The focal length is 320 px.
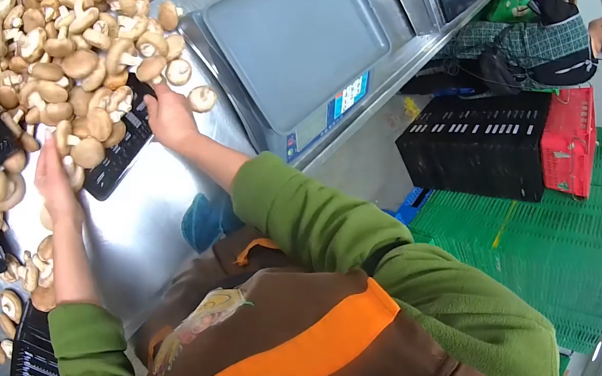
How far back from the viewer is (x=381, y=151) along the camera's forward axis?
180.2cm

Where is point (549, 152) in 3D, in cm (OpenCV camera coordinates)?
(124.2, -15.7, 120.7)

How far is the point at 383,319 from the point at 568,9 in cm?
135.5

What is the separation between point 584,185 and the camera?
43.96 inches

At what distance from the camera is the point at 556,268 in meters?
1.132

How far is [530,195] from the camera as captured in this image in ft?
4.635

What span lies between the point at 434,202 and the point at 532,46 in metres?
1.174

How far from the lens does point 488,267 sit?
144.4cm

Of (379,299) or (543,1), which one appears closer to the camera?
(379,299)

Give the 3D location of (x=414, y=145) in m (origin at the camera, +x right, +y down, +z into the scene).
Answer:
(0.684, -0.251, 1.800)

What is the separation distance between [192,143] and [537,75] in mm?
1308

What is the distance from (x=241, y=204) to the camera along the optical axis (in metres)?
0.399

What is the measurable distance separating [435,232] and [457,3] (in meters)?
1.225

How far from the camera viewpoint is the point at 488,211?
1573 mm

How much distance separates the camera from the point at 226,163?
1.338 feet

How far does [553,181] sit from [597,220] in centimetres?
36.0

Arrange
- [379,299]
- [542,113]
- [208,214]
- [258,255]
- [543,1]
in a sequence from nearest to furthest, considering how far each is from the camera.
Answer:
[379,299]
[258,255]
[208,214]
[543,1]
[542,113]

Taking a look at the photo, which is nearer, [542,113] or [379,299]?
[379,299]

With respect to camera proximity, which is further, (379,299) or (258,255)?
(258,255)

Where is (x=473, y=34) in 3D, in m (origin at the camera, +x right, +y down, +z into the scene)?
(0.765, -0.671, 1.122)

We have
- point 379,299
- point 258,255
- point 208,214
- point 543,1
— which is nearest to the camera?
point 379,299

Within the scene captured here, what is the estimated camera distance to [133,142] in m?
0.455

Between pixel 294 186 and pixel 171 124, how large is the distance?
206mm
